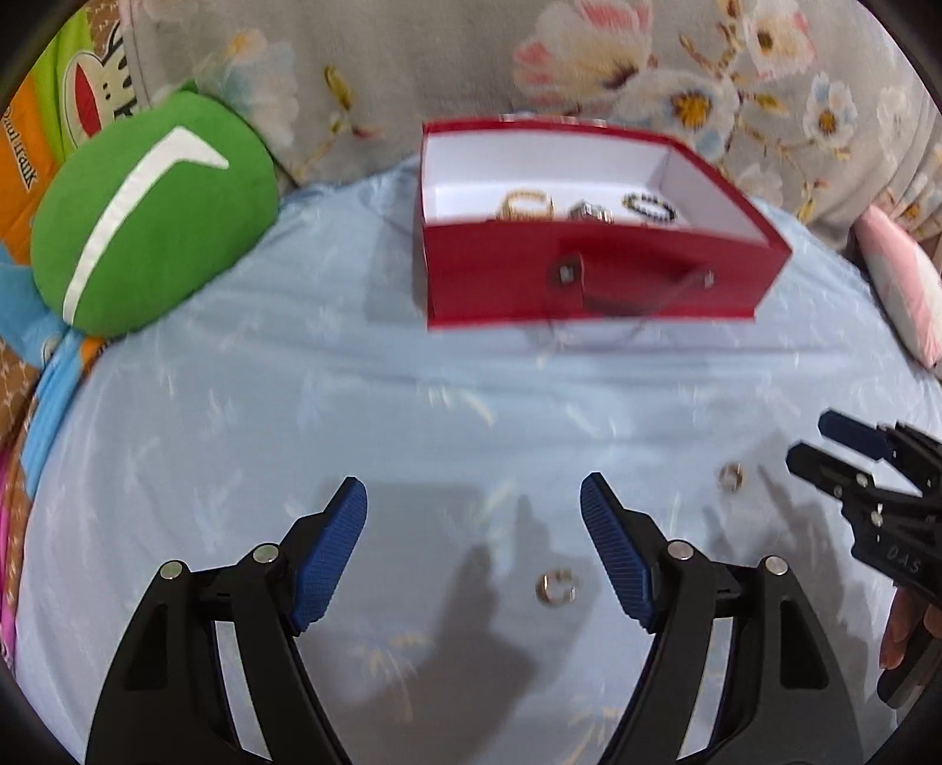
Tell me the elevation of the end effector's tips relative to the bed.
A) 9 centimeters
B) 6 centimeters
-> B
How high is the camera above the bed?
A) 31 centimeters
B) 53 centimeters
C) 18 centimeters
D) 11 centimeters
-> C
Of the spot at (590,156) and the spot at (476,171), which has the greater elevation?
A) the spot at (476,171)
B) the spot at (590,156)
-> B
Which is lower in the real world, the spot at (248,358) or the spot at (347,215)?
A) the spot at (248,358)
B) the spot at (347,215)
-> A
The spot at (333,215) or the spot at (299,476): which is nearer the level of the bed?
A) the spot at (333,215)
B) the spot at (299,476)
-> B
